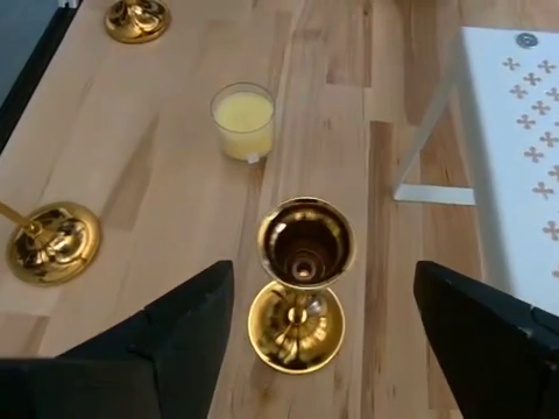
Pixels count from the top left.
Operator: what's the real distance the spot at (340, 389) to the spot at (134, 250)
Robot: 7.1 in.
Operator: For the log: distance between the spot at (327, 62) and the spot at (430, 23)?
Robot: 5.0 in.
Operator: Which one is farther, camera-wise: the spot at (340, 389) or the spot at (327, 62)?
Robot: The spot at (327, 62).
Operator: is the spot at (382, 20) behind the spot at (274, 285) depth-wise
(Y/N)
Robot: Y.
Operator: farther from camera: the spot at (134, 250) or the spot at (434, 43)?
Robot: The spot at (434, 43).
